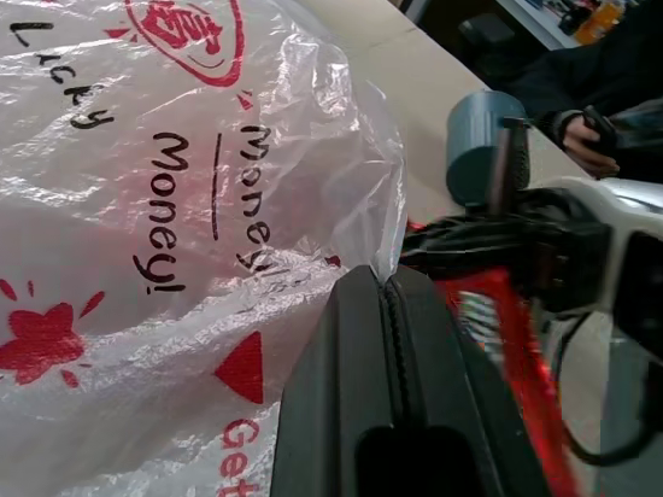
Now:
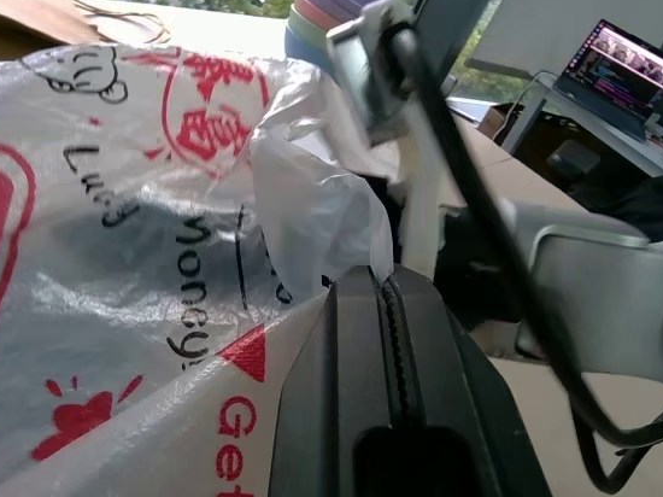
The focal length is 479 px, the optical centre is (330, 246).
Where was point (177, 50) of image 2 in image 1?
out of view
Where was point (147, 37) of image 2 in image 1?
out of view
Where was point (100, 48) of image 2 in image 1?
out of view
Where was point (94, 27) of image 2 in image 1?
out of view
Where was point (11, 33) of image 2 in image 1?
out of view
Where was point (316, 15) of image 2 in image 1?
out of view
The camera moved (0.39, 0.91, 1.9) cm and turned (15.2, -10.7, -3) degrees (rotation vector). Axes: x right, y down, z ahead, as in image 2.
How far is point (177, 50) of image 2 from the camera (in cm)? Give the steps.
Same point in image 1: out of view, so can't triangulate
Estimated depth: about 15.4 cm
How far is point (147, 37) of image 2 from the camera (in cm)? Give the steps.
Same point in image 1: out of view, so can't triangulate
Estimated depth: about 45.5 cm
